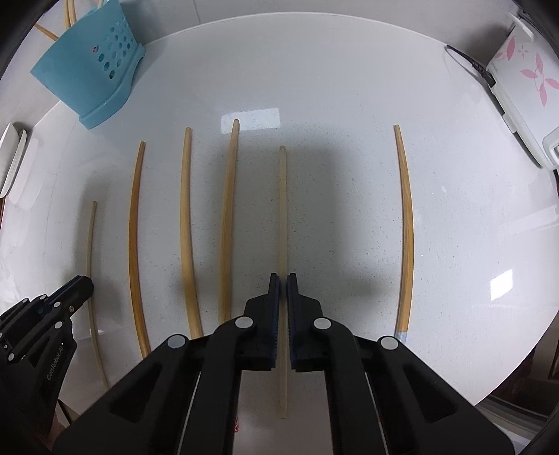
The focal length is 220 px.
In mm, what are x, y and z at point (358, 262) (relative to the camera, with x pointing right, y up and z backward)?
(47, -22, -132)

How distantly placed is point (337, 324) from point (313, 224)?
0.072 metres

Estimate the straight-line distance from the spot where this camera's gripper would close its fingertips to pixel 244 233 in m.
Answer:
0.043

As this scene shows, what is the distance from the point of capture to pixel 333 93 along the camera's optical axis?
160mm

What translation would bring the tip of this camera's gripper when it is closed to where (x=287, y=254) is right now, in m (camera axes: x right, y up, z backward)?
(0.000, 0.020, -0.003)

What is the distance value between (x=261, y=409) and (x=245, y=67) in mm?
292

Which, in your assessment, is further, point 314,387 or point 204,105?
point 204,105

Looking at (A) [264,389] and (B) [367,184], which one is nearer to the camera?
(A) [264,389]

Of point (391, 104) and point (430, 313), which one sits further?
point (391, 104)

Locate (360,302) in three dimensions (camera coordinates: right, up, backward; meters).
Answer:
(0.048, -0.048, -0.127)

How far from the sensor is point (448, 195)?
0.466ft

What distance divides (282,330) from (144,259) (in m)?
0.107

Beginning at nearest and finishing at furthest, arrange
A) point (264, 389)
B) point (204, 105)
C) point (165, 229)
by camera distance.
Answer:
point (264, 389) → point (165, 229) → point (204, 105)

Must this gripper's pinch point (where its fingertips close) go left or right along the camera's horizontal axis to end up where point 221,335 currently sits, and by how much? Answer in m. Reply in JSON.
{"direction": "left", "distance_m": 0.024}

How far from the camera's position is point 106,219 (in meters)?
0.136

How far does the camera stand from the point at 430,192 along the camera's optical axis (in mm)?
142

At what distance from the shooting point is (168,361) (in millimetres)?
55

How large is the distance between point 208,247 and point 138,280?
62 mm

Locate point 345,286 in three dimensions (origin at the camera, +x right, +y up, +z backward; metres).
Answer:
(0.038, -0.036, -0.129)

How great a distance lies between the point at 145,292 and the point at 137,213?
0.196 ft

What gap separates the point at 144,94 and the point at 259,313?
246 millimetres

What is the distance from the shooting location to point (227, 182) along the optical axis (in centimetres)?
14.2

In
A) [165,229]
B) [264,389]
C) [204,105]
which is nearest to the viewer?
[264,389]

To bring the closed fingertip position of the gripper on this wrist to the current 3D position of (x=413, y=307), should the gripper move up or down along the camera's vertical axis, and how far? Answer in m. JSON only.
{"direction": "down", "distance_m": 0.019}

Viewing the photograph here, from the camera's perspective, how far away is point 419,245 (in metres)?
0.134

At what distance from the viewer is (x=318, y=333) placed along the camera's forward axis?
7.3cm

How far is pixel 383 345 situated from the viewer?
6.4 cm
